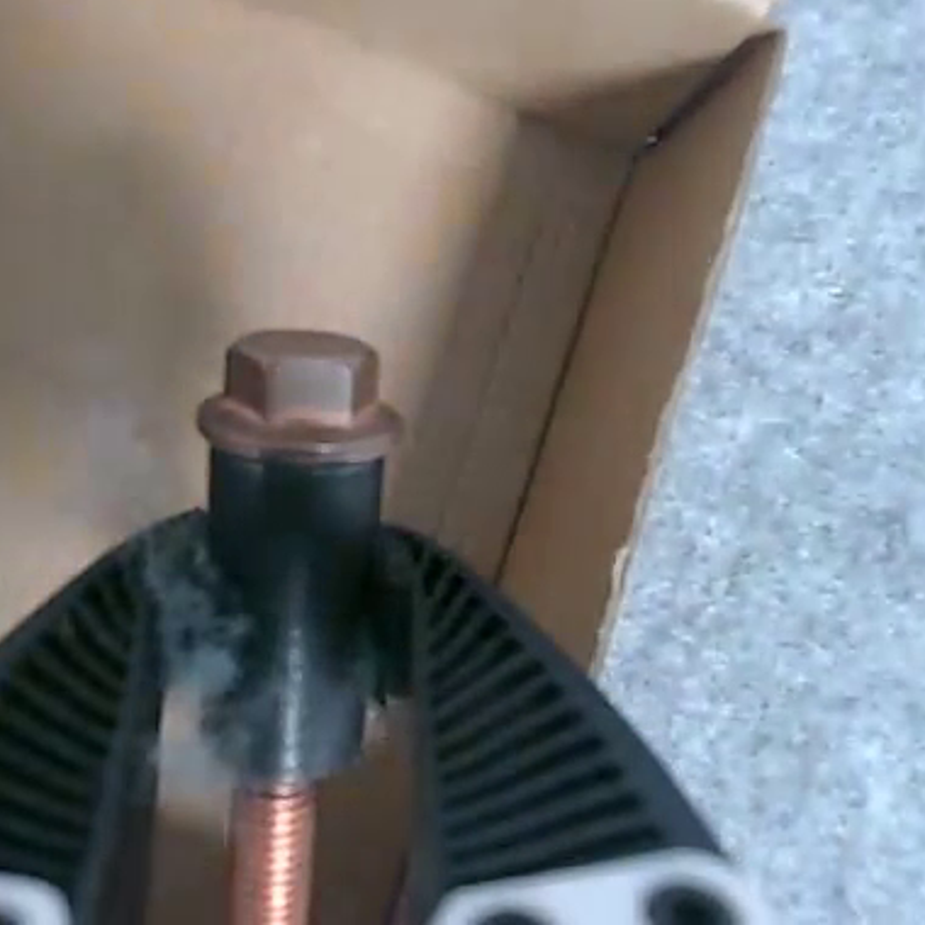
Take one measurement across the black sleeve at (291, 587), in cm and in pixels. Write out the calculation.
True size ≈ 3.3 cm
Opposite edges: (284, 786), (296, 465)
Size in pixels = √((296 − 284)² + (786 − 465)²) = 321 px
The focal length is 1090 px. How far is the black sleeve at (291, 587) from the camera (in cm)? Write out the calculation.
Depth = focal length × true size ÷ size in pixels = 1090 × 3.3 ÷ 321 = 11.2 cm
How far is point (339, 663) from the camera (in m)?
0.112
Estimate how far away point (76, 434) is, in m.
0.179
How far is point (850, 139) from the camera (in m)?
0.196
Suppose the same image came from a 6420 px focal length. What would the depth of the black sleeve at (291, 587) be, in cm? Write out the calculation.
Depth = focal length × true size ÷ size in pixels = 6420 × 3.3 ÷ 321 = 66.0 cm
